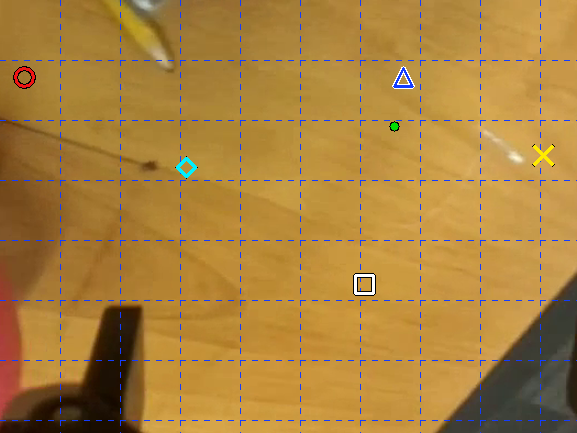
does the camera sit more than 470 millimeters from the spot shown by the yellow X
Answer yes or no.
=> no
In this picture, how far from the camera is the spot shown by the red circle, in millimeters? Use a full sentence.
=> The distance from the camera to the spot shown by the red circle comes out to 257 millimeters.
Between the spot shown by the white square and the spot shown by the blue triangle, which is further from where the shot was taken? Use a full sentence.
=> Of the spot shown by the blue triangle and the spot shown by the white square, the one sitting further away is the spot shown by the white square.
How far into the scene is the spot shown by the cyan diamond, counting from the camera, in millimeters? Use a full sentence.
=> In this image, the depth of the spot shown by the cyan diamond is roughly 299 millimeters.
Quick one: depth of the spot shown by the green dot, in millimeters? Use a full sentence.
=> Seen from the camera, the spot shown by the green dot lies at a depth of 319 millimeters.
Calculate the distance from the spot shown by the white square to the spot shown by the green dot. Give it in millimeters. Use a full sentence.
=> The direct distance between the spot shown by the white square and the spot shown by the green dot works out to 80 millimeters.
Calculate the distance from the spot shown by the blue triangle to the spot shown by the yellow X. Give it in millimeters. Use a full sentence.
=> The actual distance between the spot shown by the blue triangle and the spot shown by the yellow X is close to 84 millimeters.
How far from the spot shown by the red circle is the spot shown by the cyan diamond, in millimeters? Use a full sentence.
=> Taking depth into account, the spot shown by the cyan diamond and the spot shown by the red circle are 69 millimeters apart.
